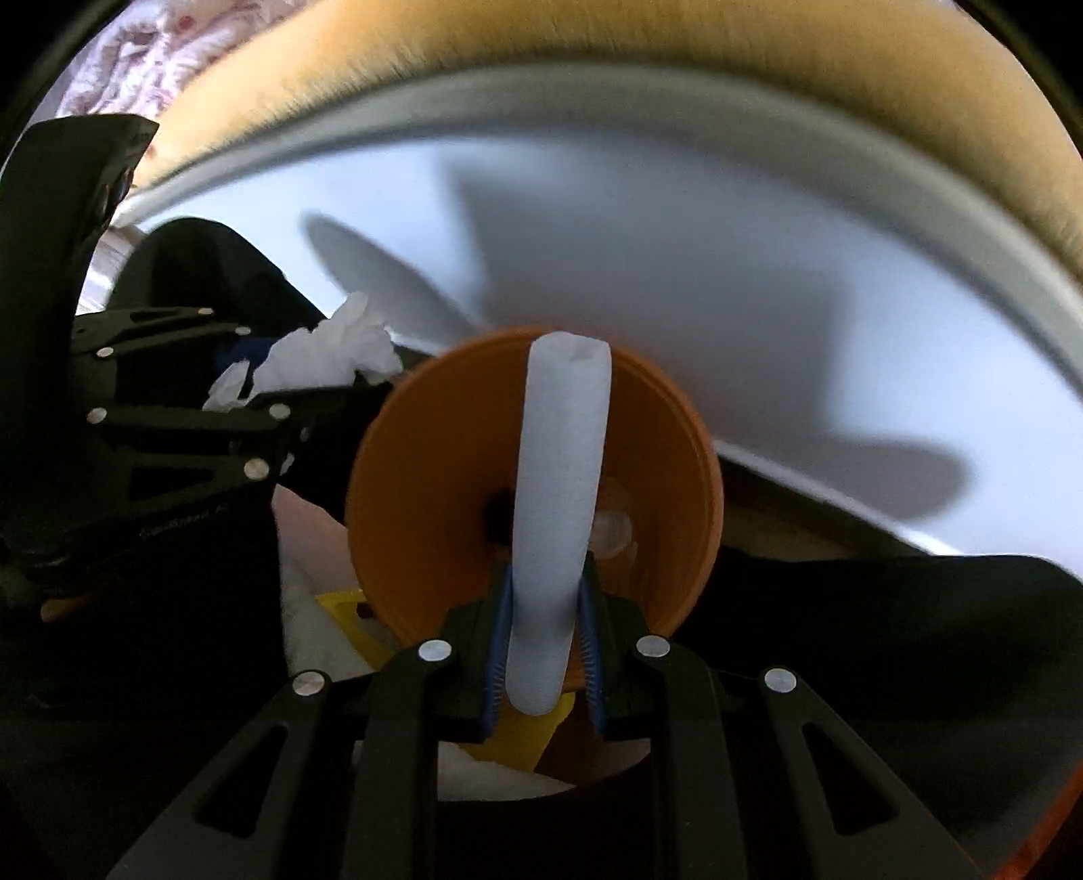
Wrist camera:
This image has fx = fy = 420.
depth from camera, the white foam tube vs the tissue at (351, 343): closer
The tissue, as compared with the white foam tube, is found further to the left in the image.
